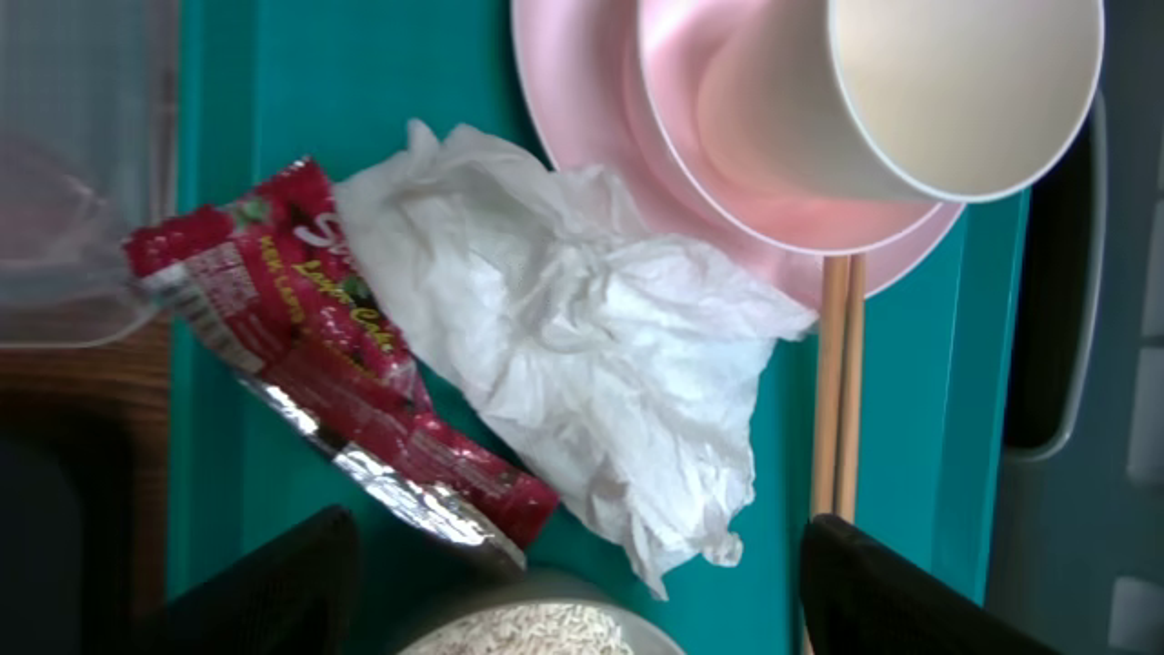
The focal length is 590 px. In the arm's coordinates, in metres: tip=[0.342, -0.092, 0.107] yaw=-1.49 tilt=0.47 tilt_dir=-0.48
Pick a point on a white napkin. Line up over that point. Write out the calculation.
White napkin: pixel (592, 321)
Where the gripper would land: (507, 425)
Error right in the picture ≈ 0.021 m
Error up in the picture ≈ 0.032 m
Picture right, in the arm's axes = (cos(yaw), sin(yaw)) = (cos(-1.49), sin(-1.49)) = (0.081, -0.997)
Picture up, in the arm's axes = (-sin(yaw), cos(yaw)) = (0.997, 0.081)
Move = error right * picture right + error up * picture up = 0.021 * (0.081, -0.997) + 0.032 * (0.997, 0.081) = (0.034, -0.018) m
Goal = tip + move = (0.342, -0.092) + (0.034, -0.018) = (0.376, -0.110) m
Length of the move = sqrt(0.034^2 + (-0.018)^2) = 0.038 m
Lined up already (within 0.02 m)? 0.038 >= 0.02, so no
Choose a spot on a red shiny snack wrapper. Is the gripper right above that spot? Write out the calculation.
Red shiny snack wrapper: pixel (244, 262)
Where the gripper would land: (507, 425)
Error right in the picture ≈ -0.070 m
Error up in the picture ≈ 0.047 m
Picture right, in the arm's axes = (cos(yaw), sin(yaw)) = (cos(-1.49), sin(-1.49)) = (0.081, -0.997)
Picture up, in the arm's axes = (-sin(yaw), cos(yaw)) = (0.997, 0.081)
Move = error right * picture right + error up * picture up = -0.070 * (0.081, -0.997) + 0.047 * (0.997, 0.081) = (0.041, 0.074) m
Goal = tip + move = (0.342, -0.092) + (0.041, 0.074) = (0.383, -0.018) m
Length of the move = sqrt(0.041^2 + 0.074^2) = 0.085 m
Lined up (within 0.02 m)? 0.085 >= 0.02, so no
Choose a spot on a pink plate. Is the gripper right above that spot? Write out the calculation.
Pink plate: pixel (571, 33)
Where the gripper would land: (507, 425)
Error right in the picture ≈ 0.023 m
Error up in the picture ≈ 0.125 m
Picture right, in the arm's axes = (cos(yaw), sin(yaw)) = (cos(-1.49), sin(-1.49)) = (0.081, -0.997)
Picture up, in the arm's axes = (-sin(yaw), cos(yaw)) = (0.997, 0.081)
Move = error right * picture right + error up * picture up = 0.023 * (0.081, -0.997) + 0.125 * (0.997, 0.081) = (0.126, -0.013) m
Goal = tip + move = (0.342, -0.092) + (0.126, -0.013) = (0.468, -0.105) m
Length of the move = sqrt(0.126^2 + (-0.013)^2) = 0.127 m
Lined up (within 0.02 m)? 0.127 >= 0.02, so no
